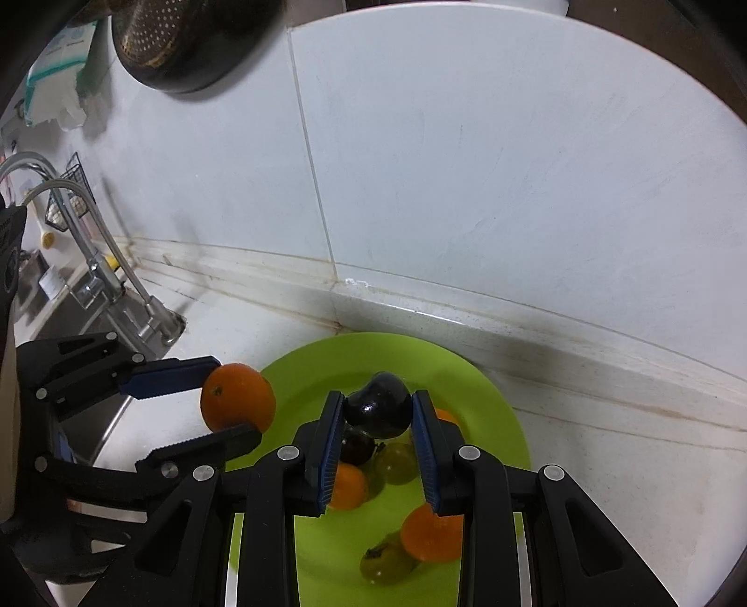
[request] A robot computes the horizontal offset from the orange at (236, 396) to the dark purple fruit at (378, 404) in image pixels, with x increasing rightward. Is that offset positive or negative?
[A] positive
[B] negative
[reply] [A]
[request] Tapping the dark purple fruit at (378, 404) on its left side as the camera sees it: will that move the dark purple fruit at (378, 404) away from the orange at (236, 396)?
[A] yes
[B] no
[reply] [A]
